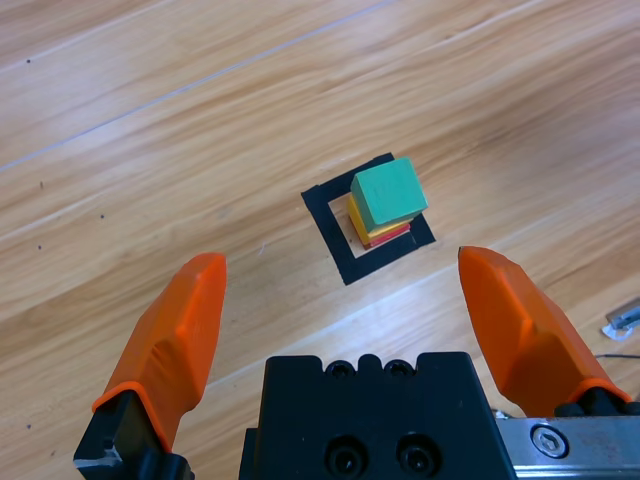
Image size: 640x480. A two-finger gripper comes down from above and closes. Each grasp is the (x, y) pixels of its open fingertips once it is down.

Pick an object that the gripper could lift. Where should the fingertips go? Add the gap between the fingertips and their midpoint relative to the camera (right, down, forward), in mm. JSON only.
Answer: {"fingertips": [[366, 160], [405, 239]], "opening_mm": 75, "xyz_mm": [56, -37, 331]}

